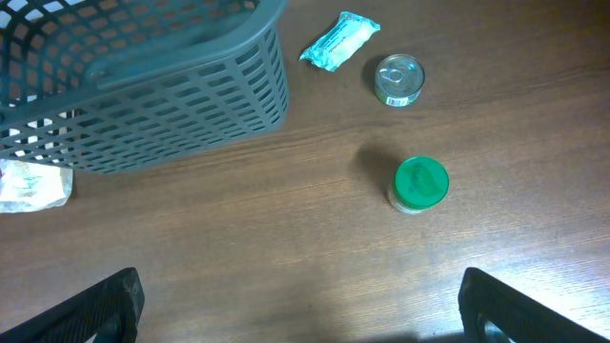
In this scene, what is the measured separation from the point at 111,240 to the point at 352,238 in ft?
1.300

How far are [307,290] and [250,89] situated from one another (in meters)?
0.296

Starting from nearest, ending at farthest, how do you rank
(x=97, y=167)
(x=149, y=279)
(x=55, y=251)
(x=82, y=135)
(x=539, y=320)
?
(x=539, y=320) < (x=82, y=135) < (x=97, y=167) < (x=149, y=279) < (x=55, y=251)

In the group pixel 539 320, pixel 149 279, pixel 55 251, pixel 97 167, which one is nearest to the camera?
pixel 539 320

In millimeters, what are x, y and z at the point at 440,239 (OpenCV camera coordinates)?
(200, 99, 444)

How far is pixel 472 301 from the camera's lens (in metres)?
0.087

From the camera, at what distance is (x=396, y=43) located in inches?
20.78

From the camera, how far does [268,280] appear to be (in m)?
0.464

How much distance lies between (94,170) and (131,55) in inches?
8.87

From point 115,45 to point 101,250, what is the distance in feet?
1.163

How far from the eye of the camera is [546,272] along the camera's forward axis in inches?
16.37

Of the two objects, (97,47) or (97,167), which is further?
(97,47)

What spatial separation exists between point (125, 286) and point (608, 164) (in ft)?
1.975

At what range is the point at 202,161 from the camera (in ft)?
1.720

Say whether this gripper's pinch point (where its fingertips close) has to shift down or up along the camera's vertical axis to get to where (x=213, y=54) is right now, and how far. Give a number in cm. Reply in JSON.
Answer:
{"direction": "up", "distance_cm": 12.3}

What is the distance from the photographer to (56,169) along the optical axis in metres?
0.542

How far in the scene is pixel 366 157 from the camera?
1.599ft

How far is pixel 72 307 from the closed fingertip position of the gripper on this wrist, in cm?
5.8

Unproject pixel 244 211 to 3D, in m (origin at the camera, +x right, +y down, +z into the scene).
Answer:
(-0.092, 0.064, 0.494)

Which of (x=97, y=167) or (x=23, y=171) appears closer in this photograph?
(x=97, y=167)

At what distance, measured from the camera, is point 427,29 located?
52.6 cm

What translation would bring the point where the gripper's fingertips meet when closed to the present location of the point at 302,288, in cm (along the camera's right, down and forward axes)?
(0.1, 13.8, 35.9)

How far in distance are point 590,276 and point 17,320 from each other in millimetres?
859

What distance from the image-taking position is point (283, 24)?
56.7 centimetres

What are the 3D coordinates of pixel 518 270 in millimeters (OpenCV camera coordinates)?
(298, 137, 421)

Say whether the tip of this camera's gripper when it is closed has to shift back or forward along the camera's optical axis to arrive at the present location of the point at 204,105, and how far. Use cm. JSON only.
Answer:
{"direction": "forward", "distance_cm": 24.1}
